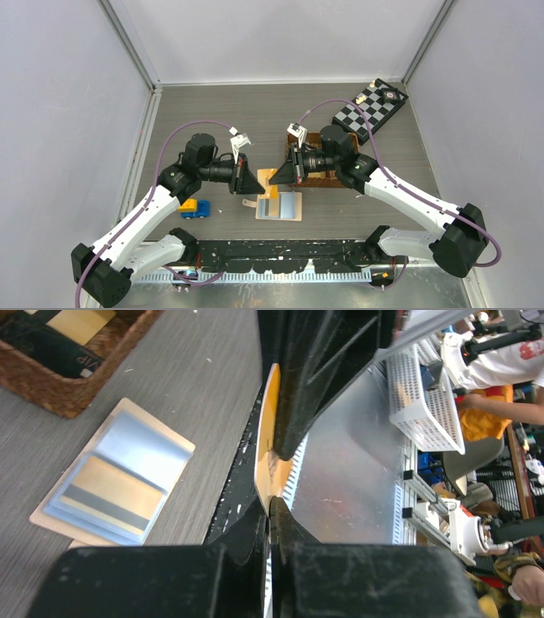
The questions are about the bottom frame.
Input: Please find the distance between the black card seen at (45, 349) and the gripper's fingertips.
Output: about 0.291 m
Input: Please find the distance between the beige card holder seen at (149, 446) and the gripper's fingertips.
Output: about 0.230 m
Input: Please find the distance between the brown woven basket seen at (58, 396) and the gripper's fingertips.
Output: about 0.234 m
